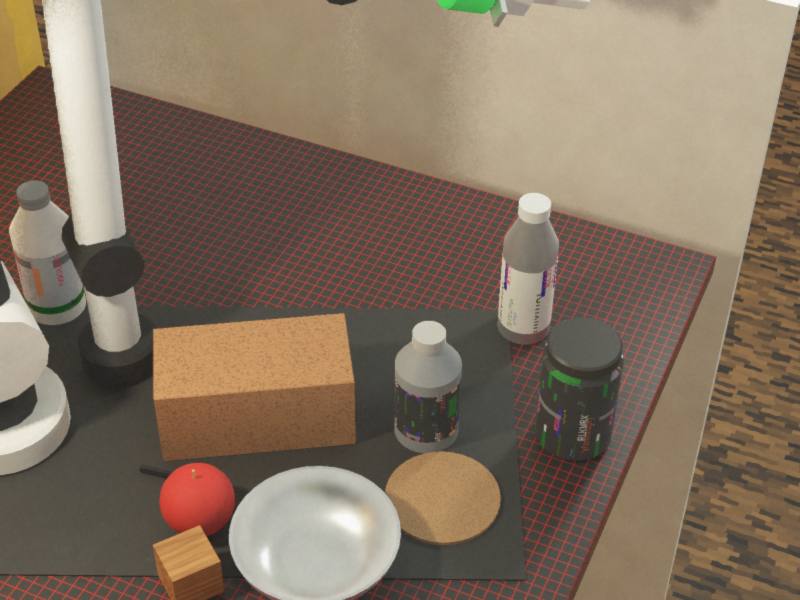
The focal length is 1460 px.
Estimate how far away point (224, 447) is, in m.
1.350
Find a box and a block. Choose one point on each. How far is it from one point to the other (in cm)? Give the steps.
Box: pixel (253, 386), depth ≈ 130.7 cm
Block: pixel (189, 566), depth ≈ 121.5 cm
Offset in the image plane ≈ 15.1 cm
Depth offset = 130.7 - 121.5 = 9.2 cm
Total distance = √(offset in the image plane² + depth offset²) = √(15.1² + 9.2²) = 17.7 cm
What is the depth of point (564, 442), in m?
1.338
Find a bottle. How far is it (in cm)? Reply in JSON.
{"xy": [44, 257], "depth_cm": 142.0}
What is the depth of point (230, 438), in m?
1.342
